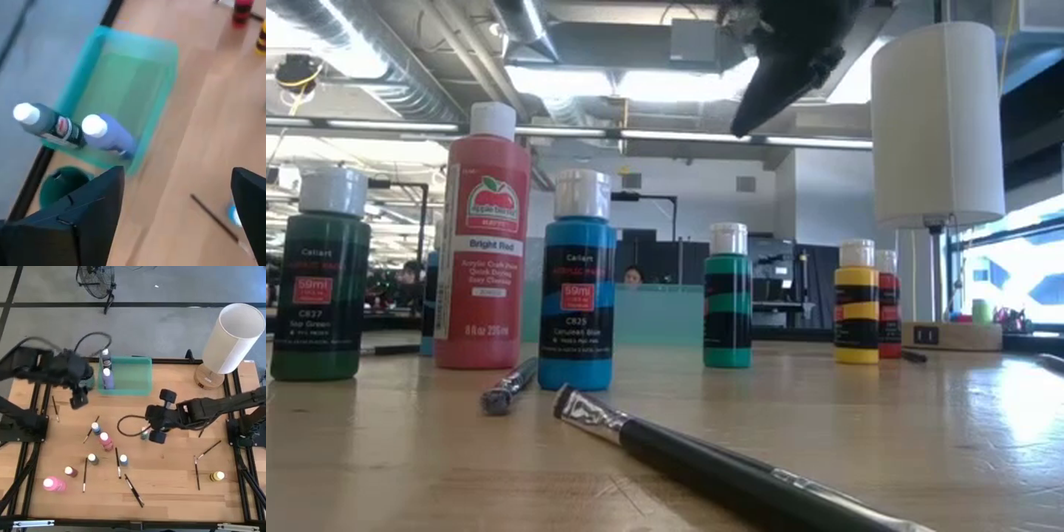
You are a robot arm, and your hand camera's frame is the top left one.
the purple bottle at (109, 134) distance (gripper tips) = 0.23 meters
